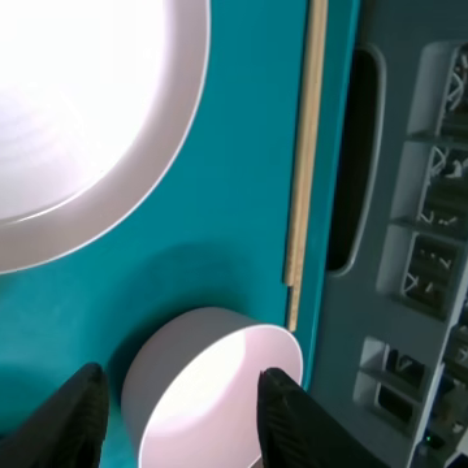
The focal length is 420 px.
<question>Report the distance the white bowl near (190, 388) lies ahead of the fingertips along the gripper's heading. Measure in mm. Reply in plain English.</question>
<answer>Roughly 139 mm ahead of the tips.</answer>
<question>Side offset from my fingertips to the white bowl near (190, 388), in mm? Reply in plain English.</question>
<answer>About 4 mm to the right.</answer>
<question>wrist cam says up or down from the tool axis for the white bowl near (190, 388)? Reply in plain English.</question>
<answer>Down, toward the white bowl near (190, 388).</answer>
